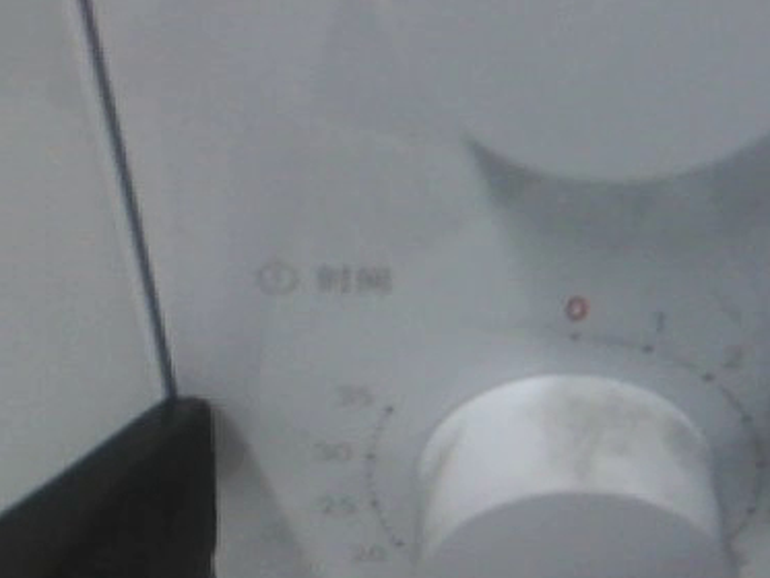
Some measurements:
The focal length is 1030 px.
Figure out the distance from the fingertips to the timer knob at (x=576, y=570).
~1.4 centimetres
